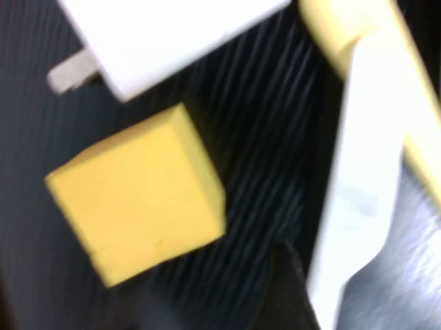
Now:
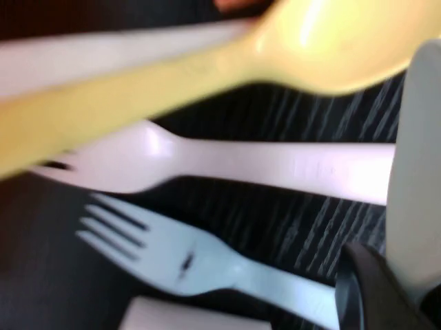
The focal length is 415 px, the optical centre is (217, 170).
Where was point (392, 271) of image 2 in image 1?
on the gripper
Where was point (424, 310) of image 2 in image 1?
on the gripper
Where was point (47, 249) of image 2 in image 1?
out of view
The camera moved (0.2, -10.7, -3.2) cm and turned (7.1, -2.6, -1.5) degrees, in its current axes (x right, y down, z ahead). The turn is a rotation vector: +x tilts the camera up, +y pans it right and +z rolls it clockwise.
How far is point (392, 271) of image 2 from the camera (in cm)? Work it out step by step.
In image 1: it moves with the camera, so can't triangulate
Depth by eye ≈ 9.3 cm
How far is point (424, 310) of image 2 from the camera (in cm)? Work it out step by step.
In image 1: it moves with the camera, so can't triangulate
Depth by eye ≈ 8.2 cm
